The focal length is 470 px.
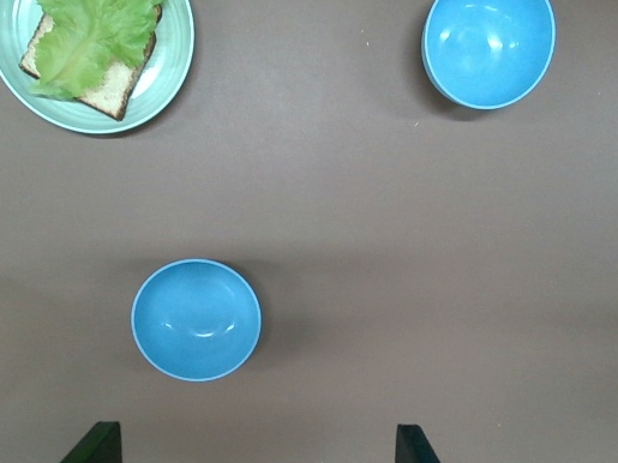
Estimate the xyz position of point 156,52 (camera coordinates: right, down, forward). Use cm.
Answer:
(-15.6, -18.3, 47.9)

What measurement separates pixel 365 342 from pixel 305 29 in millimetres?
358

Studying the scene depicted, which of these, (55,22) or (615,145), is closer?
(55,22)

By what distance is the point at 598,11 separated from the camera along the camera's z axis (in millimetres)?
532

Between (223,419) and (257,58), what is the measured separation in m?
0.419

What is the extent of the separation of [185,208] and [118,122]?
0.362 feet

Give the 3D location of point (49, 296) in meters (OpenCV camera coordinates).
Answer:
(-0.292, 0.074, 0.507)

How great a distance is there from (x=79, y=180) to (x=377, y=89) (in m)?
0.336

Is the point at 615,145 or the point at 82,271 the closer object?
the point at 82,271

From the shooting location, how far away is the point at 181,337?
516mm

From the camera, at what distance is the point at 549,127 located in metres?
0.545

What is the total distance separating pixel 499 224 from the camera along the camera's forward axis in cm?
55.5

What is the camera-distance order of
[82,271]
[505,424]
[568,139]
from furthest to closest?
[505,424]
[568,139]
[82,271]

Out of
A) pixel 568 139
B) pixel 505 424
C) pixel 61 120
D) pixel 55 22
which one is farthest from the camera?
pixel 505 424

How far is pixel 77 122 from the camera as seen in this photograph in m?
0.469

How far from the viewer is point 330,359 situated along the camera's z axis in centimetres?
55.6

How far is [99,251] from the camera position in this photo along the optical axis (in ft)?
1.661

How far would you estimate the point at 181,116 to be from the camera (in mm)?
496

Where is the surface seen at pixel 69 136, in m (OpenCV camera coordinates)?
(-0.254, -0.101, 0.486)

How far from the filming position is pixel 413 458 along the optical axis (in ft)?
0.410

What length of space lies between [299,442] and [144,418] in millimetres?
193

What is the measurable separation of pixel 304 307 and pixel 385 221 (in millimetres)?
138
